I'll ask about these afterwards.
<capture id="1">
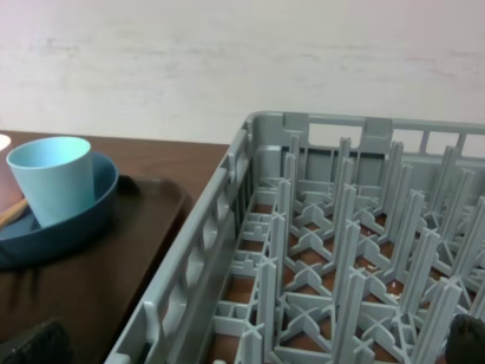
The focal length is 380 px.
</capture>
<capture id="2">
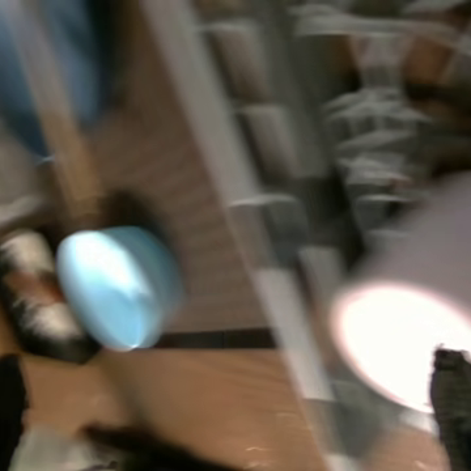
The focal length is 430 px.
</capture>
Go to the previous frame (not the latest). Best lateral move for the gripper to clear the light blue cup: right.
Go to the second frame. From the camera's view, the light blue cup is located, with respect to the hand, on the left.
